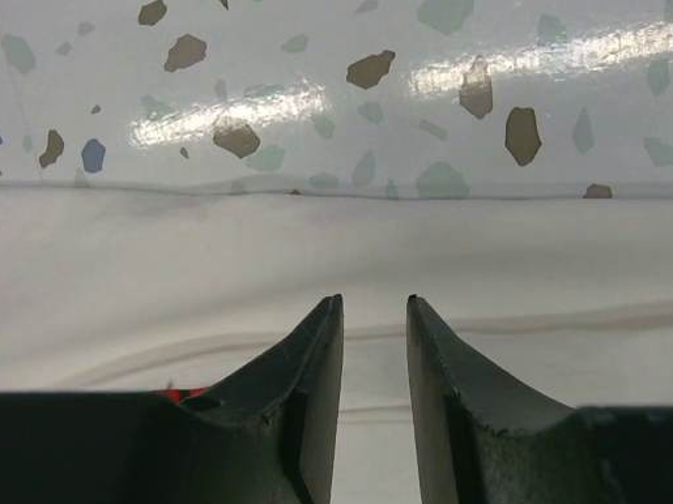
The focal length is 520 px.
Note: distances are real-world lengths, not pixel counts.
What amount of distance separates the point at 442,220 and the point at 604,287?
2.56 inches

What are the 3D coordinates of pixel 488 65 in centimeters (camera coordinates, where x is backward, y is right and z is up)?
(-17.6, 5.3, 6.5)

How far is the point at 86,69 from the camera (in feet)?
0.739

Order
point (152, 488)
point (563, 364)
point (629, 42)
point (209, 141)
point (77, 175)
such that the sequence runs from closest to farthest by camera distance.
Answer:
point (152, 488)
point (629, 42)
point (563, 364)
point (209, 141)
point (77, 175)

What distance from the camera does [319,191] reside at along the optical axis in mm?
207

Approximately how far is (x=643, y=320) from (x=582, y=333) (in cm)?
2.2

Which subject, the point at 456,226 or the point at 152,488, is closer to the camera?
the point at 152,488

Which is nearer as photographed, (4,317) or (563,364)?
(563,364)

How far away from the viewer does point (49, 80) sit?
23.2 centimetres

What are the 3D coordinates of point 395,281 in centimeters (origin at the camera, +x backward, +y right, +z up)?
(-20.7, 2.4, -1.2)

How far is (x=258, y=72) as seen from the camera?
0.202 m

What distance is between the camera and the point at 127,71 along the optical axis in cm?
22.0

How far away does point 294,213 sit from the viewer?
0.699 feet

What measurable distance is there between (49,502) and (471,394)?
2.34 inches

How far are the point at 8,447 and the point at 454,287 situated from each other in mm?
179

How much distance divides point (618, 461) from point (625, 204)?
0.169 m

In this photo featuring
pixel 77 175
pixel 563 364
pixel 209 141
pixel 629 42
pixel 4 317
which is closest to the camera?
pixel 629 42

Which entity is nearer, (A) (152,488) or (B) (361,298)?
(A) (152,488)

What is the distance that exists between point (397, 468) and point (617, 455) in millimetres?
217

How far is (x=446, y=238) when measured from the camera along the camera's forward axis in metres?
0.196

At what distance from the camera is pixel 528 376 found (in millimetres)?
200

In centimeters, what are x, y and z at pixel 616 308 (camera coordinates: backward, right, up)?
(-18.3, 10.4, -2.1)

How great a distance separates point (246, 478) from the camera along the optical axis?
0.177ft
